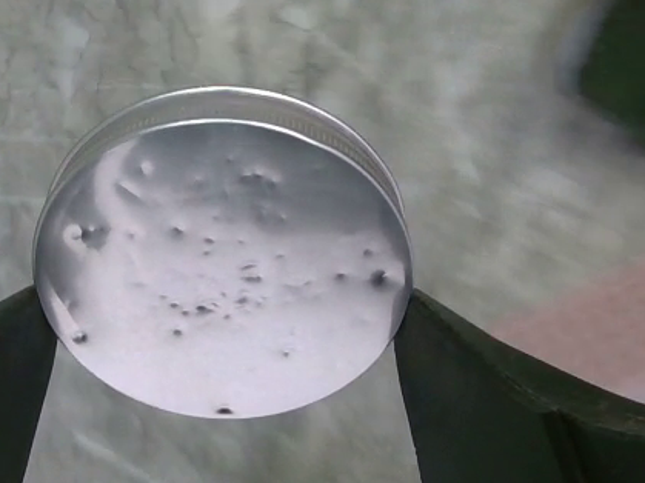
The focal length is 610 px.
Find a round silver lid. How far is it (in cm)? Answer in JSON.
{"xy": [223, 249], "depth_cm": 12.6}
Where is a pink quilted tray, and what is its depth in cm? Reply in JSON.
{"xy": [641, 334], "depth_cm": 25.0}
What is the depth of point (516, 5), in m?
0.17
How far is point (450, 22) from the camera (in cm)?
17.7
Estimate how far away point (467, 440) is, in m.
0.10
